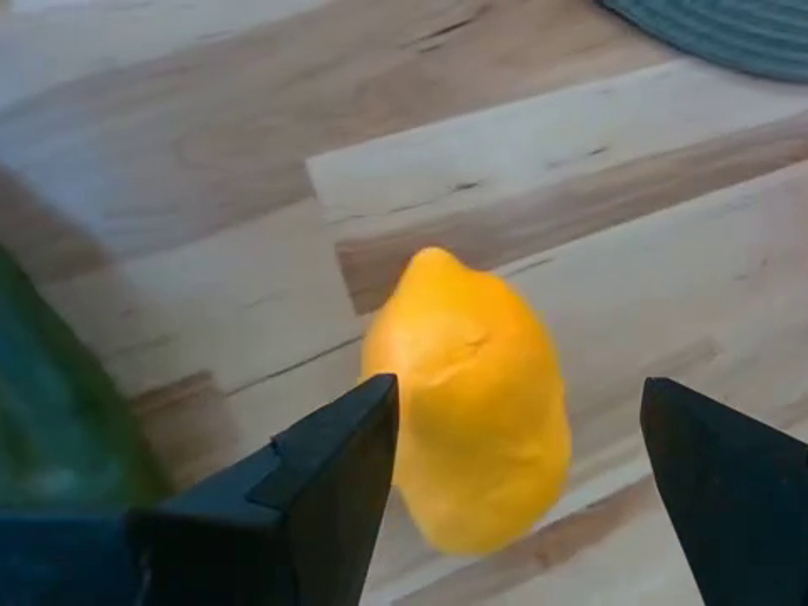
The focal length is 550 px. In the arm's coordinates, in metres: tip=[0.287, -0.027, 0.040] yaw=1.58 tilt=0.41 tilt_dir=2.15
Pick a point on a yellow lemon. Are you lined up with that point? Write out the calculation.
Yellow lemon: at (465, 404)
Spot straight below the gripper: (507, 386)
Gap right in the image ≈ -0.010 m
Gap up in the image ≈ -0.003 m
Image right, in the arm's axes = (cos(yaw), sin(yaw)) = (cos(1.58), sin(1.58)) = (-0.009, 1.000)
Image up, in the arm's axes = (-sin(yaw), cos(yaw)) = (-1.000, -0.009)
Move = gap right × image right + gap up × image up = -0.010 × (-0.009, 1.000) + (-0.003) × (-1.000, -0.009) = (0.003, -0.010) m
Goal = tip + move = (0.287, -0.027) + (0.003, -0.010) = (0.290, -0.037) m
Distance to move = √(0.003² + (-0.010)²) = 0.010 m
Lined up (within 0.02 m)? 0.010 < 0.02, so yes
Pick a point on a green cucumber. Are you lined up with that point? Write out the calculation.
Green cucumber: at (7, 419)
Spot straight below the gripper: (507, 386)
Gap right in the image ≈ -0.100 m
Gap up in the image ≈ -0.002 m
Image right, in the arm's axes = (cos(yaw), sin(yaw)) = (cos(1.58), sin(1.58)) = (-0.009, 1.000)
Image up, in the arm's axes = (-sin(yaw), cos(yaw)) = (-1.000, -0.009)
Move = gap right × image right + gap up × image up = -0.100 × (-0.009, 1.000) + (-0.002) × (-1.000, -0.009) = (0.003, -0.100) m
Goal = tip + move = (0.287, -0.027) + (0.003, -0.100) = (0.290, -0.127) m
Distance to move = √(0.003² + (-0.100)²) = 0.100 m
Lined up (within 0.02 m)? 0.100 ≥ 0.02, so no
